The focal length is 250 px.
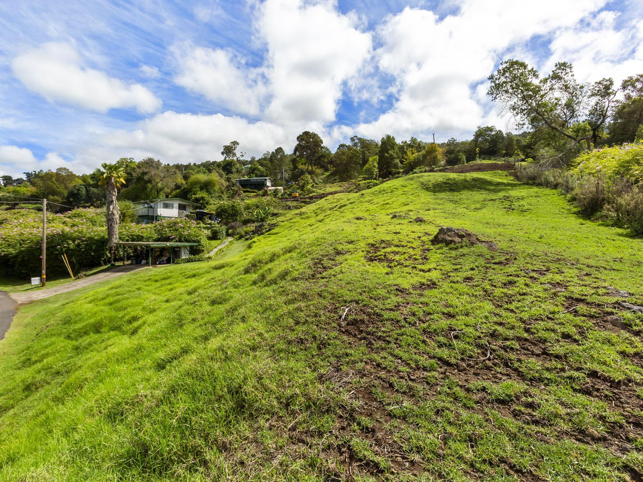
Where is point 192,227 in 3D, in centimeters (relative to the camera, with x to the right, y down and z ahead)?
(-1443, -145, 2737)

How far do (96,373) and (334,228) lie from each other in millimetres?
10397

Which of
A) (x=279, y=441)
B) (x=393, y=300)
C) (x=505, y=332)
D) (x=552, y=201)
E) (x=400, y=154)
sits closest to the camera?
(x=279, y=441)

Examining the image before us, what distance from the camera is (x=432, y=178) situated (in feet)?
88.9

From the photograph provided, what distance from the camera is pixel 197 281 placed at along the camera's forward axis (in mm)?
12193

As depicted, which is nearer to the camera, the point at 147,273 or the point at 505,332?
the point at 505,332

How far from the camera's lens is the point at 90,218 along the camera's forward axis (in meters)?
29.2

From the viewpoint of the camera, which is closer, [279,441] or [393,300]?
[279,441]

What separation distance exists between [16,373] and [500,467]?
1295 cm

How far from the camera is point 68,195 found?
2457 inches

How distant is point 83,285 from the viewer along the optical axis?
62.1 ft

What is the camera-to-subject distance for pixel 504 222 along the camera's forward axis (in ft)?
41.7

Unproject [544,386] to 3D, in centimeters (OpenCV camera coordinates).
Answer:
(297, 195, 343)

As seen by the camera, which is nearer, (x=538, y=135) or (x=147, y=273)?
(x=147, y=273)

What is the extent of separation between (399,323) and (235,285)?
6285 millimetres

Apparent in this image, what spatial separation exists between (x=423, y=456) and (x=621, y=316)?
464cm

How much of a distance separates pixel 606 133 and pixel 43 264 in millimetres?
73629

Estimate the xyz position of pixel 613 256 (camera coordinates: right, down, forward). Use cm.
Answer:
(897, 47, 799)

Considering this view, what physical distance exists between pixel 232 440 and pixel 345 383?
1692 millimetres

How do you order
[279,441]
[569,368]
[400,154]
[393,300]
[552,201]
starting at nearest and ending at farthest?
[279,441] < [569,368] < [393,300] < [552,201] < [400,154]

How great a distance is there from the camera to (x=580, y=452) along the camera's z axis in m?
2.62

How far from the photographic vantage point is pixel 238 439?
3.19m

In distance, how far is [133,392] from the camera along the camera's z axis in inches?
178
